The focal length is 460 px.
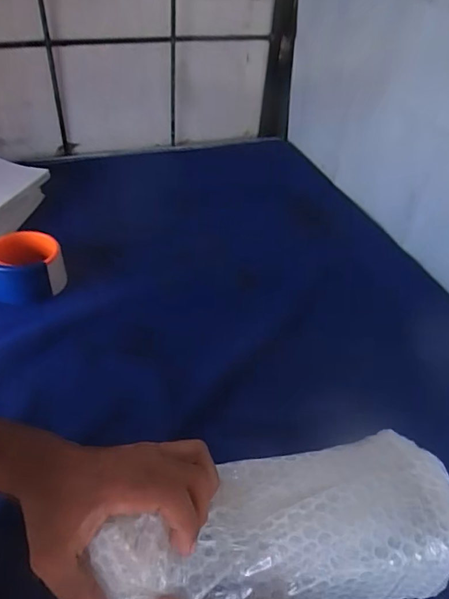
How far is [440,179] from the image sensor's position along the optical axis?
0.671 meters

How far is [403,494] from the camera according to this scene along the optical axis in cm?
32.5

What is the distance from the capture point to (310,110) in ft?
3.109

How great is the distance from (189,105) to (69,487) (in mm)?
832

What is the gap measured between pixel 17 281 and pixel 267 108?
651mm

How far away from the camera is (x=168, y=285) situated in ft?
2.098

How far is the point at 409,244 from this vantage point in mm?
717

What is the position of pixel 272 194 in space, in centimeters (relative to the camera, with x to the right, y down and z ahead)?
(9.1, -19.2, 86.7)

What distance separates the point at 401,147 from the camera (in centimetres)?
74.8

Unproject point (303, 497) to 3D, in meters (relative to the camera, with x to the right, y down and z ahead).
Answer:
(0.057, 0.142, 0.317)

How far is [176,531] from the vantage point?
26.6cm

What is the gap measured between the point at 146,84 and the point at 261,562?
809mm

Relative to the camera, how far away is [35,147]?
0.832m

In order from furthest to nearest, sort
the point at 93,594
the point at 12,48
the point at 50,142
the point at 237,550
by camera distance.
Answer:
the point at 50,142
the point at 12,48
the point at 237,550
the point at 93,594

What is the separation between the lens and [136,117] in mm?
878

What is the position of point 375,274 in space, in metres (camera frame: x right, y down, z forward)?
(0.233, -0.036, 0.703)

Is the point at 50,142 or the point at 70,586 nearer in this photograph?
the point at 70,586

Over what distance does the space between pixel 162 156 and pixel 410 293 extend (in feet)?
1.719

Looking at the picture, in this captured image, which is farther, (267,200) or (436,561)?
(267,200)

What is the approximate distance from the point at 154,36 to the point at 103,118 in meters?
0.162

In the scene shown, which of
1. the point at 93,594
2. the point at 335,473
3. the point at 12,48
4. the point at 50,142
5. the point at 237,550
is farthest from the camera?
the point at 50,142

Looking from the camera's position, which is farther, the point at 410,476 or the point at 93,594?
the point at 410,476

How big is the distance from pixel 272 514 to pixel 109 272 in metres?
0.435
